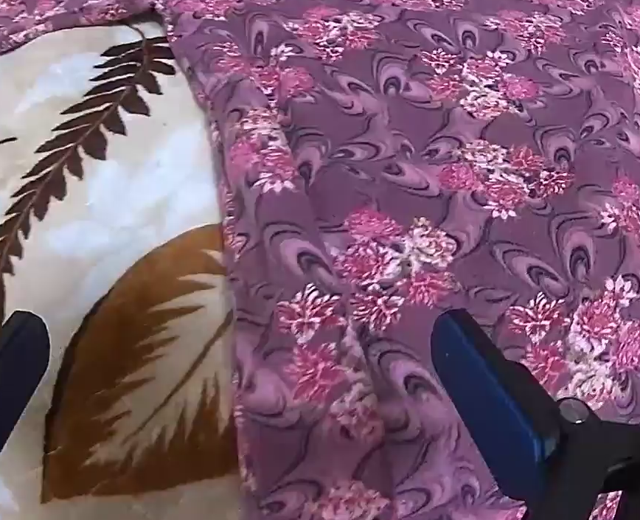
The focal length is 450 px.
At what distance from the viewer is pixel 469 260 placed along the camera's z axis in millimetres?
187

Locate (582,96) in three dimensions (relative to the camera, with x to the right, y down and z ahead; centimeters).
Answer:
(16.2, -8.7, 22.7)

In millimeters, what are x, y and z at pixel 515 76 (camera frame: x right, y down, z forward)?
(120, -102, 236)

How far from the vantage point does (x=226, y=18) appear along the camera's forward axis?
0.864ft

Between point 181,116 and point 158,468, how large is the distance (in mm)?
175

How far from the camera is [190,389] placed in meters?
0.162

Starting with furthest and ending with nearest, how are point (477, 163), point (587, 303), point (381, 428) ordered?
point (477, 163) → point (587, 303) → point (381, 428)

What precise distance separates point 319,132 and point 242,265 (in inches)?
3.18

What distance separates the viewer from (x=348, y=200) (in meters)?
0.200

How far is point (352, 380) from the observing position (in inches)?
5.89

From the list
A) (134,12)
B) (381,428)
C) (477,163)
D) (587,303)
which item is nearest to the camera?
(381,428)

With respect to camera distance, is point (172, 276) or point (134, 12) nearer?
point (172, 276)

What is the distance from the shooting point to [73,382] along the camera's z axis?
161mm

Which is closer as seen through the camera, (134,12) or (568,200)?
(568,200)

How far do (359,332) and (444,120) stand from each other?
119 millimetres

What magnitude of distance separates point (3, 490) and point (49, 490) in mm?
25

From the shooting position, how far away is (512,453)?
0.249ft

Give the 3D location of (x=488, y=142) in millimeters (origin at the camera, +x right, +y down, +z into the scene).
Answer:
(87, -56, 214)

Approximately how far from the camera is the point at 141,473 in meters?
0.149

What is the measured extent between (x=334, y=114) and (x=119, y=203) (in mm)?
117

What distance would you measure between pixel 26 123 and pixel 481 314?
0.267 metres

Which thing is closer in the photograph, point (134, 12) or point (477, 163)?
point (477, 163)

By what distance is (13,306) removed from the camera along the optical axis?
173 mm
